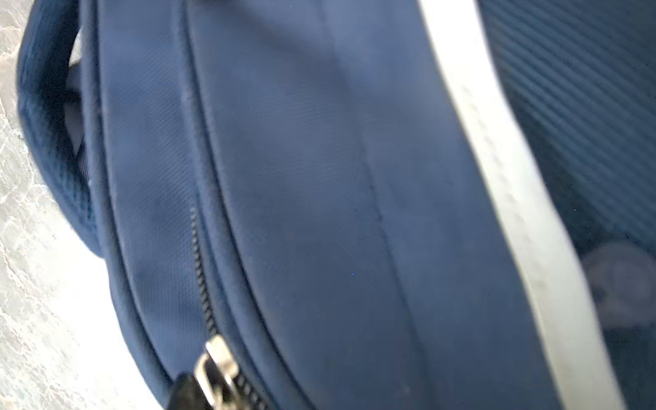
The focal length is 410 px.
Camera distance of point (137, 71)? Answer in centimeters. 8.8 centimeters, roughly.
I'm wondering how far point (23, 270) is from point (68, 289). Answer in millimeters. It's about 36 millimeters.
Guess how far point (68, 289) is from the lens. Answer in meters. Roughly 0.243 meters from the viewpoint.
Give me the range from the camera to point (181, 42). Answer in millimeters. 85 millimeters.
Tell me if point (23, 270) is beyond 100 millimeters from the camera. Yep.
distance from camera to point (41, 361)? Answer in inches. The camera is 9.7 inches from point (41, 361).
